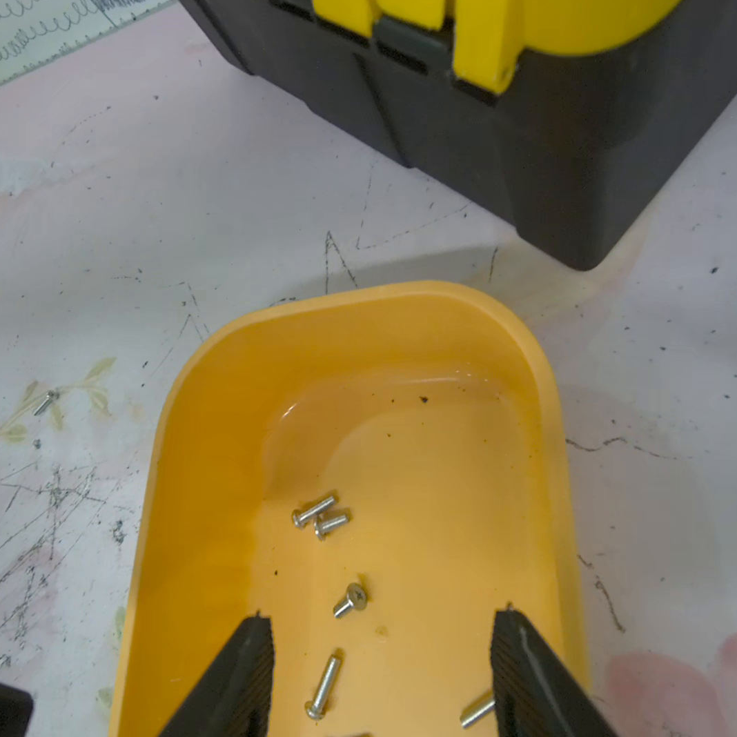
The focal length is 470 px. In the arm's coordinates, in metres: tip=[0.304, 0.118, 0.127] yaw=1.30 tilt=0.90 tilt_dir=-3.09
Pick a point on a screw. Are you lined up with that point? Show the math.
Screw: at (316, 706)
Where the gripper would land if lowered vertically: (478, 606)
Error right in the picture ≈ -0.072 m
Error up in the picture ≈ -0.039 m
Picture right, in the arm's axes = (cos(yaw), sin(yaw)) = (cos(1.30), sin(1.30)) = (0.267, 0.964)
Picture up, in the arm's axes = (-sin(yaw), cos(yaw)) = (-0.964, 0.267)
Move = error right × picture right + error up × picture up = -0.072 × (0.267, 0.964) + (-0.039) × (-0.964, 0.267) = (0.018, -0.080) m
Goal = tip + move = (0.304, 0.118) + (0.018, -0.080) = (0.322, 0.038) m
Length of the move = √(0.018² + (-0.080)²) = 0.082 m
Lined up (within 0.02 m)? 0.082 ≥ 0.02, so no
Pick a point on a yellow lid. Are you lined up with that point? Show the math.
Yellow lid: at (551, 11)
Where the gripper would land if lowered vertically: (478, 606)
Error right in the picture ≈ 0.048 m
Error up in the picture ≈ 0.108 m
Picture right, in the arm's axes = (cos(yaw), sin(yaw)) = (cos(1.30), sin(1.30)) = (0.267, 0.964)
Picture up, in the arm's axes = (-sin(yaw), cos(yaw)) = (-0.964, 0.267)
Move = error right × picture right + error up × picture up = 0.048 × (0.267, 0.964) + 0.108 × (-0.964, 0.267) = (-0.091, 0.075) m
Goal = tip + move = (0.304, 0.118) + (-0.091, 0.075) = (0.213, 0.193) m
Length of the move = √((-0.091)² + 0.075²) = 0.118 m
Lined up (within 0.02 m)? 0.118 ≥ 0.02, so no
